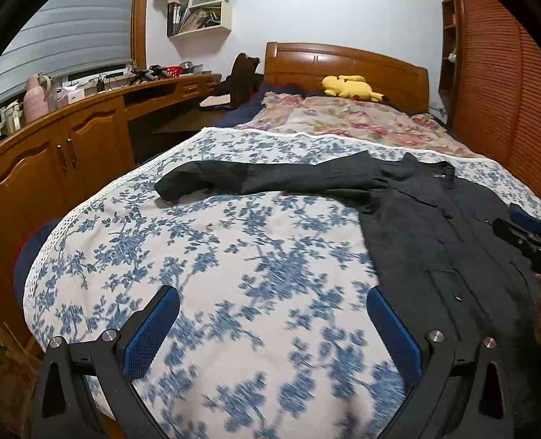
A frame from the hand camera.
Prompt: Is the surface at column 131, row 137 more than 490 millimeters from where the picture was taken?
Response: yep

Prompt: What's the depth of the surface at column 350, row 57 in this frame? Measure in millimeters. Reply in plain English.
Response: From the lens, the surface at column 350, row 57 is about 1372 millimeters away.

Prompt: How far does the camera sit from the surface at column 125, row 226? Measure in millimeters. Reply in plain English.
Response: The camera is separated from the surface at column 125, row 226 by 285 millimeters.

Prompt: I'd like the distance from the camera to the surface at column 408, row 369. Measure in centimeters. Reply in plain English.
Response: From the viewpoint of this photo, the surface at column 408, row 369 is 5.6 centimeters away.

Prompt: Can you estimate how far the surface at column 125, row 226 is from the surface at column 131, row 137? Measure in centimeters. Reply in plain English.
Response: The 3D distance between the surface at column 131, row 137 and the surface at column 125, row 226 comes to 93.7 centimeters.

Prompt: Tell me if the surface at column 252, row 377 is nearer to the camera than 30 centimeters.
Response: yep

